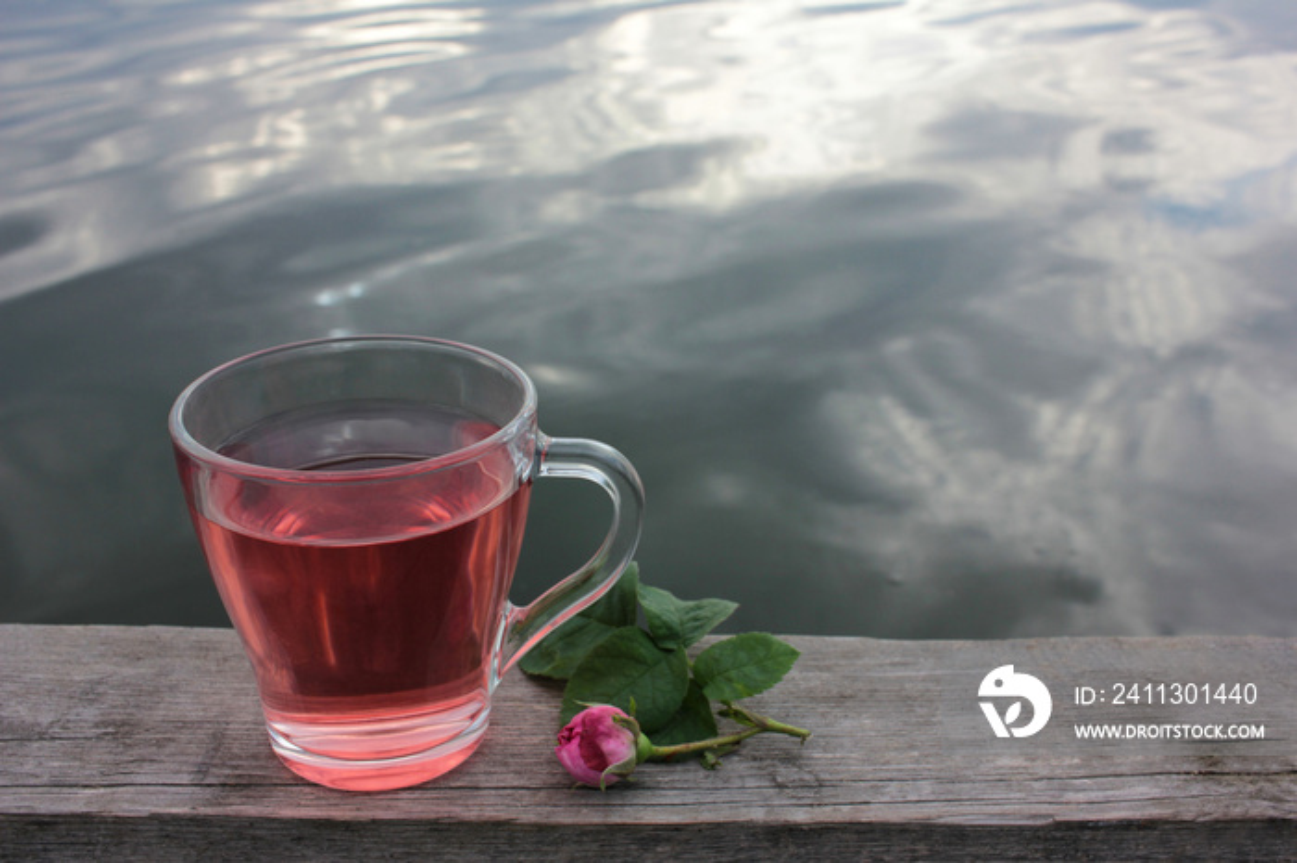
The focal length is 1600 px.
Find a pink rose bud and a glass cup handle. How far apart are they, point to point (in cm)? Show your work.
Pink rose bud: pixel (599, 745), depth ≈ 37.8 cm
Glass cup handle: pixel (593, 569), depth ≈ 39.4 cm
Offset in the image plane ≈ 4.0 cm
Depth offset = 39.4 - 37.8 = 1.6 cm
Straight-line distance = √(offset in the image plane² + depth offset²) = √(4.0² + 1.6²) = 4.3 cm
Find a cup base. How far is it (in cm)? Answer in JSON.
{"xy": [377, 750], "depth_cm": 37.6}
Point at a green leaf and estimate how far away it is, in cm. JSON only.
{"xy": [630, 678], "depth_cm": 40.7}
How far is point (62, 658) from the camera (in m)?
0.433
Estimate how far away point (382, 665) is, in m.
0.360
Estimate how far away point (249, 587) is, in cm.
35.8
